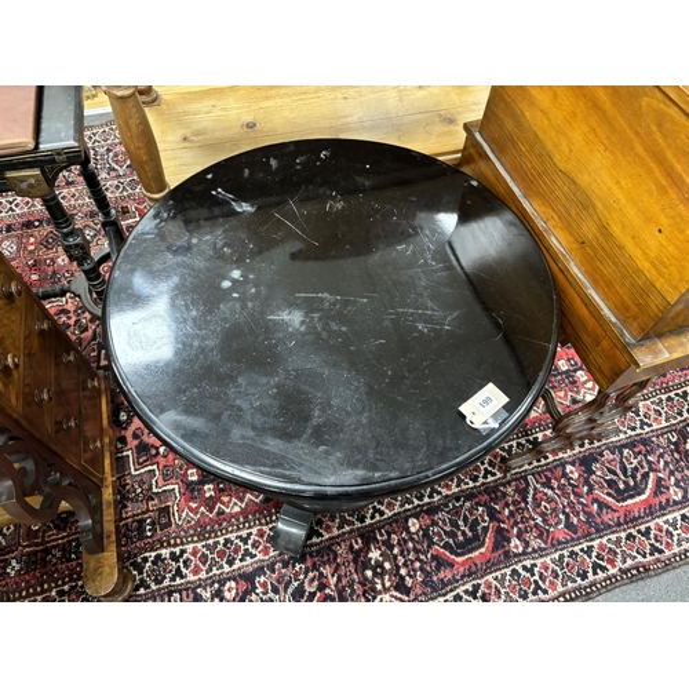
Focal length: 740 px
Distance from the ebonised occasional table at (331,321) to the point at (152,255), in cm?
29.1 centimetres
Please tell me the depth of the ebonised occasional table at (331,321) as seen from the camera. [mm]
1068 millimetres
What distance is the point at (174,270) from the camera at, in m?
1.100 metres
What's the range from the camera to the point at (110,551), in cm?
128.2 centimetres
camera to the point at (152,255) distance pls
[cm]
111.2 centimetres
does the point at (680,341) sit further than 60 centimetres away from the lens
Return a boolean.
true
